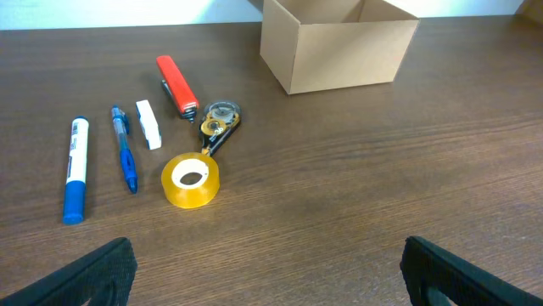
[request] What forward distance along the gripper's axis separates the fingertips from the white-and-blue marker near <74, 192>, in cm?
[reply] Roughly 13.2 cm ahead of the tips.
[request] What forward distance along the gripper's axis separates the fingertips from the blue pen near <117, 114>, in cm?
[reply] Roughly 24.2 cm ahead of the tips.
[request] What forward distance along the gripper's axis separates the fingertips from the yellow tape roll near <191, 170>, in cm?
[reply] Roughly 16.8 cm ahead of the tips.
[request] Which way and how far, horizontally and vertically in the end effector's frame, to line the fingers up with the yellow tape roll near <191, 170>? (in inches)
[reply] The sideways and vertical offset from the gripper's axis to the yellow tape roll near <191, 170> is 3.1 in left and 2.5 in down.
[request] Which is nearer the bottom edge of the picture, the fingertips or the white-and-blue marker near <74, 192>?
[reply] The fingertips are closer to the bottom edge than the white-and-blue marker near <74, 192>.
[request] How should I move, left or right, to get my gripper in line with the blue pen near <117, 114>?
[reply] Confirmed: left.
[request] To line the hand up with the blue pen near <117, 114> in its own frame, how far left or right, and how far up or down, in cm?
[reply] To center the blue pen near <117, 114> on the tool axis, the gripper moves 18.3 cm left and 2.9 cm down.
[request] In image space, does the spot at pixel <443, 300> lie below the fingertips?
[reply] Yes.
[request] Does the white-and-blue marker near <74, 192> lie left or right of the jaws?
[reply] Confirmed: left.
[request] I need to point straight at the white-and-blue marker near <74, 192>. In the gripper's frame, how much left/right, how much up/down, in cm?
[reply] The in-plane displacement from the gripper axis to the white-and-blue marker near <74, 192> amounts to 17.5 cm left and 6.6 cm down.
